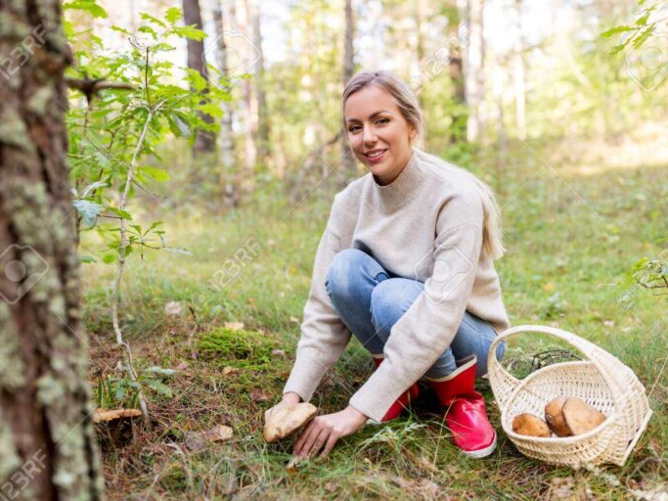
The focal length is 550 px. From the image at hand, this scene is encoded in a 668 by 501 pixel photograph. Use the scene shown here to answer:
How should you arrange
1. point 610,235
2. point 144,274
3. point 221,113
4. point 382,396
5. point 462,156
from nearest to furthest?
point 382,396 → point 221,113 → point 144,274 → point 610,235 → point 462,156

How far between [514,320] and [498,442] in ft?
4.38

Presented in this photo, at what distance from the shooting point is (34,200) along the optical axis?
0.99m

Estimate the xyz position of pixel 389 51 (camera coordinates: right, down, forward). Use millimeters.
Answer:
(2001, -7144, 19927)

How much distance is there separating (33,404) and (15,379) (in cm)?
7

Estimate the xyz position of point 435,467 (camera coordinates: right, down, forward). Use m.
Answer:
(0.32, 0.68, 1.74)

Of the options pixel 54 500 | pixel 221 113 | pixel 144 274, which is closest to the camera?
pixel 54 500

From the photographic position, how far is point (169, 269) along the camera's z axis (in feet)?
12.3

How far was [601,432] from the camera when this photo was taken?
1.57m

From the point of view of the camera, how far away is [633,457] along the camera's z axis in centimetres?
171

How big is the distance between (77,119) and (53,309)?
70.2 inches

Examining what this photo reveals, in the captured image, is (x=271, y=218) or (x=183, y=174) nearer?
(x=271, y=218)

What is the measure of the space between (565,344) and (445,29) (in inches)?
309

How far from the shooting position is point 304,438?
1719 millimetres

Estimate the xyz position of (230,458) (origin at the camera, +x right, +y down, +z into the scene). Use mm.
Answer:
(-317, 634, 1694)

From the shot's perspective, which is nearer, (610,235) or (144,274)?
(144,274)

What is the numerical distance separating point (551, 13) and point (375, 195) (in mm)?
26651

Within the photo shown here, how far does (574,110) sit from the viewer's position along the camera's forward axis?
14.4m

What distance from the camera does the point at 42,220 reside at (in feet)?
3.32

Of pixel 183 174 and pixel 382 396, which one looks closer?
pixel 382 396

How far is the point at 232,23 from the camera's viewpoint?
1025cm

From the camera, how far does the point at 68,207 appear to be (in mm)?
1117

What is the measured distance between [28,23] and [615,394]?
65.9 inches
